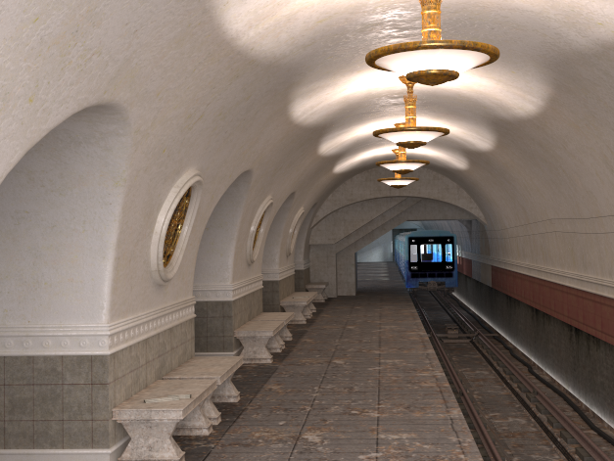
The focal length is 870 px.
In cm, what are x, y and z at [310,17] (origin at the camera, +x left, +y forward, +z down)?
(-3, 738, -182)

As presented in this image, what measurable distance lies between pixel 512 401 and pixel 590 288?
318 centimetres

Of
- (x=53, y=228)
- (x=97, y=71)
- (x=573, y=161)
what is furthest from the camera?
(x=573, y=161)

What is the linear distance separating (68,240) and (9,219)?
51 cm

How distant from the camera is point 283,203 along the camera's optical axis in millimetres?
18640

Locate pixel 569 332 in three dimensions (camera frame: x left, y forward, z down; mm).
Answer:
(-4798, 15792, 1861)

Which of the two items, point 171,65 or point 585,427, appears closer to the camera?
point 171,65

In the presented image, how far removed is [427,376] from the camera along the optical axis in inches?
466

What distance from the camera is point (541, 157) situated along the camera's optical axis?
13.5 meters

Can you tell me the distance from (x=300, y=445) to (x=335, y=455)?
0.50 meters

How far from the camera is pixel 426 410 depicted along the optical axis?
9.55 meters

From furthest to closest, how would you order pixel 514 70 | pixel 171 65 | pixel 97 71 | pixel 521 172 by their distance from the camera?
pixel 521 172
pixel 514 70
pixel 171 65
pixel 97 71

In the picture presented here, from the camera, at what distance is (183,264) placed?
999 centimetres

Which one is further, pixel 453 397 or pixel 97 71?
pixel 453 397

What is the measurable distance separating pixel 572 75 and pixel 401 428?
13.2 ft

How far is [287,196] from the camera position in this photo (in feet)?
56.4

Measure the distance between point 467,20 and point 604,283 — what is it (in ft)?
19.5

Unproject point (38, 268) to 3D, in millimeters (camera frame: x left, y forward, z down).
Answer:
(2256, 7395, 320)

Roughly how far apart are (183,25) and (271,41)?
178cm

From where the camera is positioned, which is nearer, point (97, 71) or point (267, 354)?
point (97, 71)

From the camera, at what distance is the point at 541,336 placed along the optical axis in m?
18.7

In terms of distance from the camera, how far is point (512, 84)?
1058 cm

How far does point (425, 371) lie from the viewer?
1226cm
